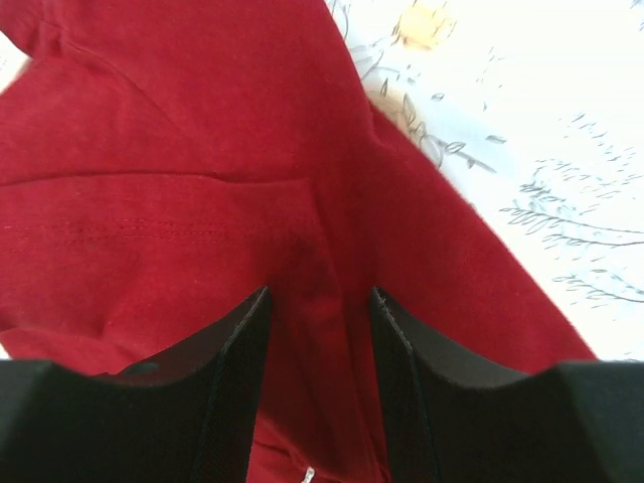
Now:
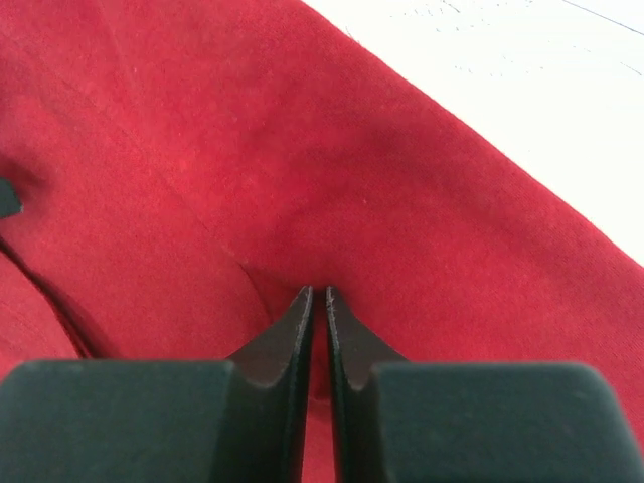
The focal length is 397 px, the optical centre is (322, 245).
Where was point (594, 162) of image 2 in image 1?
out of view
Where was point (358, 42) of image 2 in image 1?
[492, 229]
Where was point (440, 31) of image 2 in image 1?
[576, 238]
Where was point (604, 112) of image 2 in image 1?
out of view
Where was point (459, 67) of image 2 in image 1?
[585, 277]
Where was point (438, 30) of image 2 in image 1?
[575, 237]
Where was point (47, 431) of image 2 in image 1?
on the gripper
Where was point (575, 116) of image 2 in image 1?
out of view
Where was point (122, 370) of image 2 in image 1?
on the gripper
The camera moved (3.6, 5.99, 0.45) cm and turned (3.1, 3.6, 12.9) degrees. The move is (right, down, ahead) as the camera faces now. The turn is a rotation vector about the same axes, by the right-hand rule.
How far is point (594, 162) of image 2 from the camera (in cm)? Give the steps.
Match in image 1: out of view, so can't triangulate
Estimated depth ≈ 13.3 cm
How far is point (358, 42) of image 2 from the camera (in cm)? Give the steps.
Match in image 1: (492, 229)
Lens distortion: small
Corrected for the turn = (492, 229) rotated by (-3.1, -3.6, -12.9) degrees = (458, 217)
Disparity in y = 217 - 42 = 175 px
Pixels from centre = 217 - 245 = -28 px
Depth = (focal length * move down - pixels from centre * move ahead) / disparity = (397 * 5.99 - (-28) * 0.45) / 175 = (2378.03 - (-12.6)) / 175 = 2390.63 / 175 = 13.7 cm
